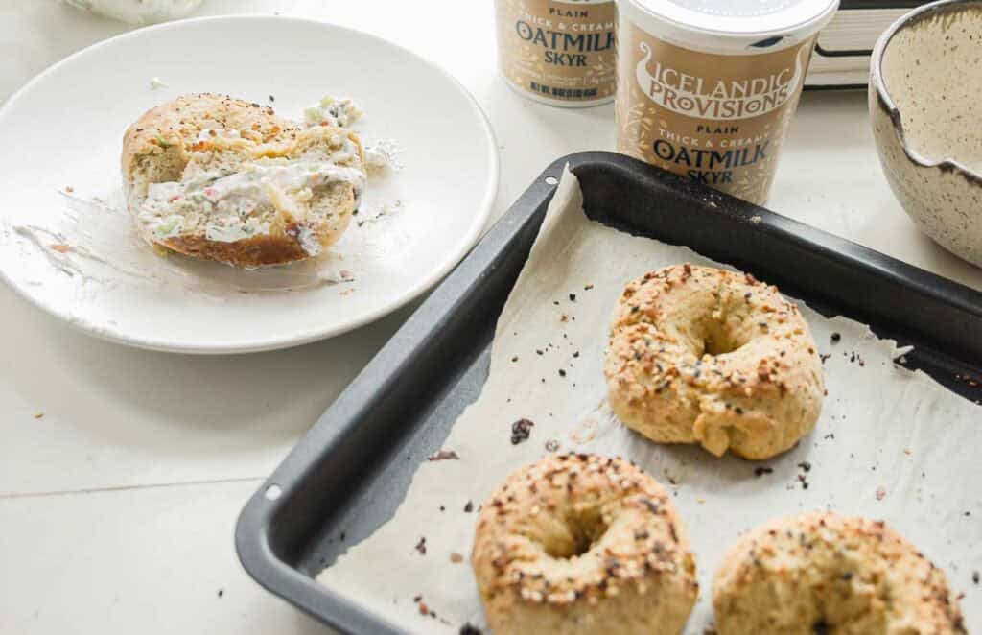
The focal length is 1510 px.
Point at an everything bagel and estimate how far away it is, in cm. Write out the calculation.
Location: (712, 363)
Endpoints: (614, 321), (820, 408)
Size in the image = sqrt((820 - 614)^2 + (408 - 321)^2) = 224 px
Actual size: about 8.5 cm
Depth = focal length * actual size / size in the image = 1510 * 8.5 / 224 = 57.3 cm
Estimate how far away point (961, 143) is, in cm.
69.4
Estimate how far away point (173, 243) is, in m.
0.63
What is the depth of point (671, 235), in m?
0.65
